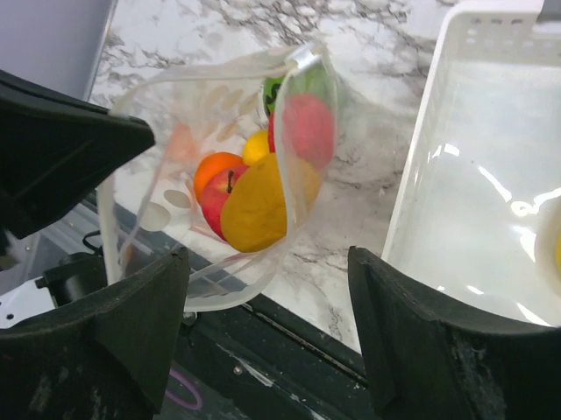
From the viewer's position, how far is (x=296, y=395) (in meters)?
0.42

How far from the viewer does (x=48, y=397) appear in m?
0.06

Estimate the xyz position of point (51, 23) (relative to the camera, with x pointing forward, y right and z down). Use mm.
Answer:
(510, -349, -285)

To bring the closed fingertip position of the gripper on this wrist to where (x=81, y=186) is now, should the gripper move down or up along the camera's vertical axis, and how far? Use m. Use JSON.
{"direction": "up", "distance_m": 0.033}

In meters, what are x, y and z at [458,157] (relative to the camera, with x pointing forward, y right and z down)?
(0.342, 0.175, -0.056)

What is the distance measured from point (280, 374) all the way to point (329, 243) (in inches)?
6.97

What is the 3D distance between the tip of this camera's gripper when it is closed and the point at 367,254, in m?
0.04

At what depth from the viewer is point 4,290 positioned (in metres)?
0.63

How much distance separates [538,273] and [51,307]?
0.48m

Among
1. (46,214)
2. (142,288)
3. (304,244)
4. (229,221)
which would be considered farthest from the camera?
(304,244)

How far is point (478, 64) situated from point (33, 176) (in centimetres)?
37.7

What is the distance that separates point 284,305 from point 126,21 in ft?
1.57

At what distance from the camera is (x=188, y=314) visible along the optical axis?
475 mm

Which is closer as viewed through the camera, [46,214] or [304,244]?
[46,214]

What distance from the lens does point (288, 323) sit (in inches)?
16.64

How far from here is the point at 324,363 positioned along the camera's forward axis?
0.41m

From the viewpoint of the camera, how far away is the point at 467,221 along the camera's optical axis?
0.34 m

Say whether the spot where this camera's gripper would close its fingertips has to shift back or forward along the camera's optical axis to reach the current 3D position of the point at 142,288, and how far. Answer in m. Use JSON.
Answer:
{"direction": "back", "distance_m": 0.049}

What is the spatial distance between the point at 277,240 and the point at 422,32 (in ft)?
0.89

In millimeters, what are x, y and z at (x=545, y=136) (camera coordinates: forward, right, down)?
(313, 242, -71)

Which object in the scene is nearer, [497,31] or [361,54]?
[497,31]

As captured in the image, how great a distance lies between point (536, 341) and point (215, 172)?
1.102 ft

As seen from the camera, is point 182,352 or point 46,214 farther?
point 182,352

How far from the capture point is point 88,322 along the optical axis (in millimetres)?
74

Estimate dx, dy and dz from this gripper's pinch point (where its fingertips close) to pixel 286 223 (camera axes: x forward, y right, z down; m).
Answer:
(0.105, 0.008, -0.011)

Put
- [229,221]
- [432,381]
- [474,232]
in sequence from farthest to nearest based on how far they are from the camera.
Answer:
[474,232] → [229,221] → [432,381]

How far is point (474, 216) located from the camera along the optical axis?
33.7 cm
